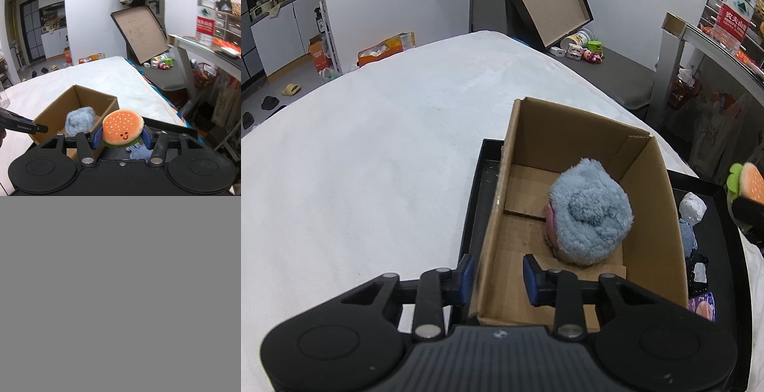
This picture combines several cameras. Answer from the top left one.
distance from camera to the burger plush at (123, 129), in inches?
about 4.5 in
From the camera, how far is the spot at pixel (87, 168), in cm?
about 5.0 cm
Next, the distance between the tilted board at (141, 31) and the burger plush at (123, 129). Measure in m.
about 0.810 m
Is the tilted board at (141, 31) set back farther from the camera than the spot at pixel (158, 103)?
yes
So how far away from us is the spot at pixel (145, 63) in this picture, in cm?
about 72.7 cm
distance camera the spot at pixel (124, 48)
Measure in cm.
about 167.6 cm
